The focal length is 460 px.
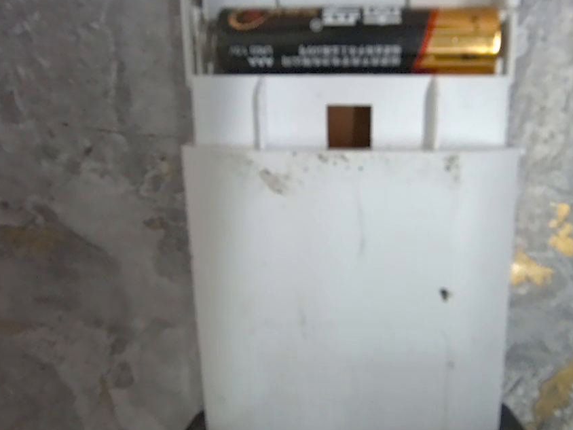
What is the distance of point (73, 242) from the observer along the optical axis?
0.10 m

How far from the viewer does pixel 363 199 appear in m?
0.07

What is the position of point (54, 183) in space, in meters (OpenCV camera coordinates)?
(-0.043, -0.006, 0.095)

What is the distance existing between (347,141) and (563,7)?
45 millimetres

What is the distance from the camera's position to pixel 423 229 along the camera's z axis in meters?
0.07

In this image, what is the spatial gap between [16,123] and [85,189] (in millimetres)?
17

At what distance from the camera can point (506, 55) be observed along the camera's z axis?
6.6 cm

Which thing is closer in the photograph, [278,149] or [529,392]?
[278,149]

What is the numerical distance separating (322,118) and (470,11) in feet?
0.09

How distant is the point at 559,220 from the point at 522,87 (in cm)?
2.5

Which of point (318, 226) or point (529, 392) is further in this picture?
point (529, 392)

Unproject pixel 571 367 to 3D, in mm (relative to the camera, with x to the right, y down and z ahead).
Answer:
(59, 30, 90)

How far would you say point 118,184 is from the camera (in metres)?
0.09

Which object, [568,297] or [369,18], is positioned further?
[568,297]

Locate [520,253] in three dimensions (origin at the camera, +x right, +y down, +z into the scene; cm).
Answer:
(4.6, 0.7, 8.5)

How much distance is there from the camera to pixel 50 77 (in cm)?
8.9

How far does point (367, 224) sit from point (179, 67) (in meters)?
0.04

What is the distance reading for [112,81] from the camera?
0.09 m

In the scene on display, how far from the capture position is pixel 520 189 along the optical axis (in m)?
0.08

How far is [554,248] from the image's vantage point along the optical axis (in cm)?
8.4

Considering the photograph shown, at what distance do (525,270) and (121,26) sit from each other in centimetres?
8.7
